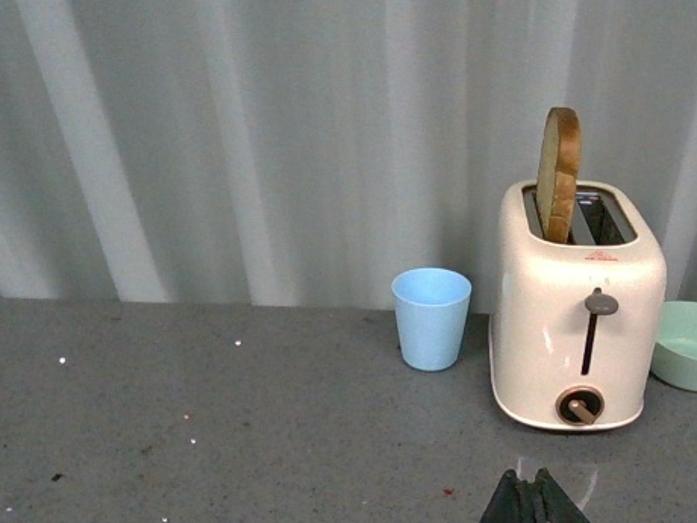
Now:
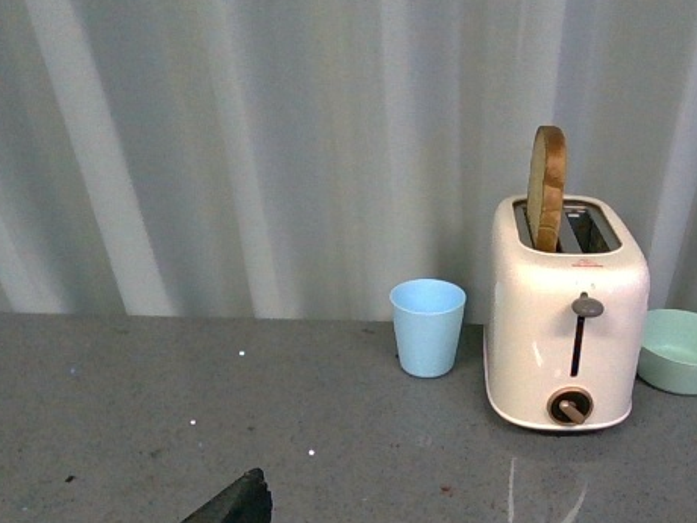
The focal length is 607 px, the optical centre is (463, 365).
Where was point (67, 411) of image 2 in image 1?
[56, 404]
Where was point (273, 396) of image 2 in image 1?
[270, 389]
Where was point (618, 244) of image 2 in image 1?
[634, 235]
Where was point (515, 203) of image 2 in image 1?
[525, 189]
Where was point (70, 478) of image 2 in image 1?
[57, 476]
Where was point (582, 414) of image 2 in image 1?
[592, 414]
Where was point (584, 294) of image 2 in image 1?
[597, 290]
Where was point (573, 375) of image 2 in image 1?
[584, 373]
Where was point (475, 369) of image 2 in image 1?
[480, 362]
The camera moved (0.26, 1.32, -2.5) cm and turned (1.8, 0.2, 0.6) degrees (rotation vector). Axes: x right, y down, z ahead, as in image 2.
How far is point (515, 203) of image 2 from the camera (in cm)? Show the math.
Same point in image 1: (525, 189)
Lens distortion: small
Without the rotation = (525, 189) rotated by (-1.8, -0.2, -0.6) degrees = (521, 209)
Shift in x = 521 - 515 = 6 px, too small to triangulate
Depth ≈ 63.0 cm
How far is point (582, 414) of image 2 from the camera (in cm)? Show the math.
Same point in image 1: (592, 414)
Lens distortion: small
Without the rotation = (592, 414) rotated by (-1.8, -0.2, -0.6) degrees = (591, 432)
Shift in y = 432 - 414 = 18 px
Pixels from centre = 432 - 365 = 67 px
Depth = (focal length * move down - pixels from centre * move ahead) / shift = (607 * 1.32 - 67 * (-2.5)) / 18 = (801.24 - (-167.5)) / 18 = 968.74 / 18 = 53.8 cm
